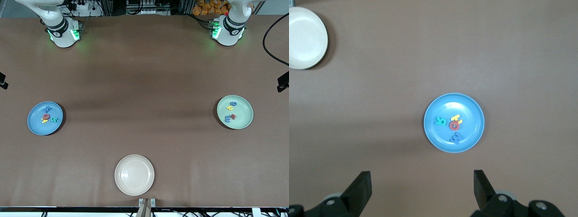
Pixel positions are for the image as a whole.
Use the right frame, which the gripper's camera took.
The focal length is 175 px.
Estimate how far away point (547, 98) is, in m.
0.574
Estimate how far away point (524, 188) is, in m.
0.600
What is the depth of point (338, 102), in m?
0.608
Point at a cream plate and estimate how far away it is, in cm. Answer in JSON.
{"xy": [307, 40], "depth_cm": 59.3}
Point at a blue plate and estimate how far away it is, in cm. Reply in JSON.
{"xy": [471, 135], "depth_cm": 58.5}
